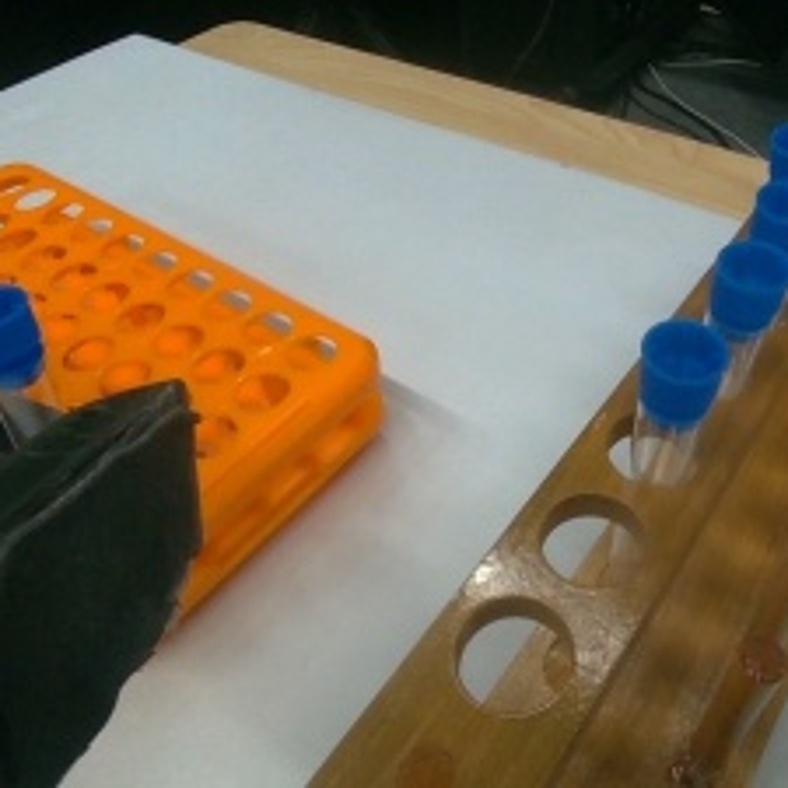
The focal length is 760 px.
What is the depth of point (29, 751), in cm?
6.0
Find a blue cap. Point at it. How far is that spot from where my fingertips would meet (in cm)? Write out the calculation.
Where the fingertips would meet: at (549, 410), depth ≈ 11.2 cm
Blue cap: at (684, 351), depth ≈ 14.8 cm
Forward = object depth − fingertip depth = 14.8 − 11.2 = 3.6 cm
Right of the fingertips ≈ 2.9 cm
Down from the fingertips ≈ -0.9 cm
Total distance = √(forward² + right² + down²) = √(3.6² + 2.9² + (-0.9)²) = 4.7 cm
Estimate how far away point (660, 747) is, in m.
0.197
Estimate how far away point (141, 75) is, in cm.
54.6
